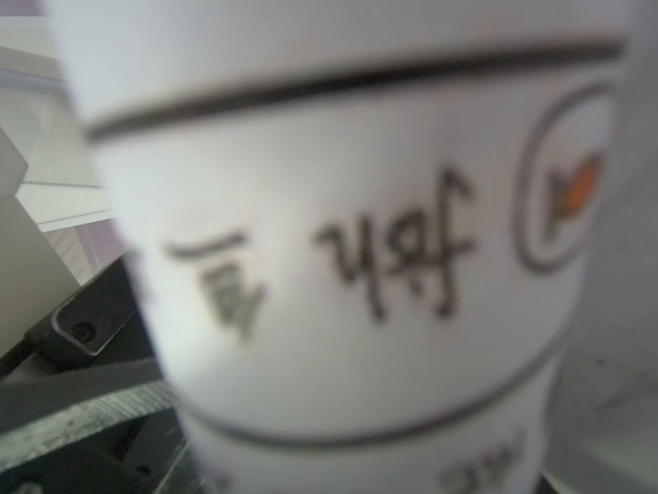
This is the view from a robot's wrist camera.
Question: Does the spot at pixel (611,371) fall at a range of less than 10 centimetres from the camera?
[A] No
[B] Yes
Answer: [B]

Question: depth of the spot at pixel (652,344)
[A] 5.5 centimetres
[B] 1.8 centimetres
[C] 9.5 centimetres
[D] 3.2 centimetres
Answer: [A]

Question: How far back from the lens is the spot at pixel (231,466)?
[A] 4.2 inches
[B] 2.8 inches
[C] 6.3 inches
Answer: [B]

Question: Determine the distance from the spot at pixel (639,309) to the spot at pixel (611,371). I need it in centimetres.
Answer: 1.6 centimetres

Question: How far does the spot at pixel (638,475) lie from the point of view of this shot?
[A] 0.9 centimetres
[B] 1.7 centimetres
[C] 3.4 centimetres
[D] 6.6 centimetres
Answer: [D]

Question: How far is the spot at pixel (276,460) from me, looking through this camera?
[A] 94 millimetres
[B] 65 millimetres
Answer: [B]

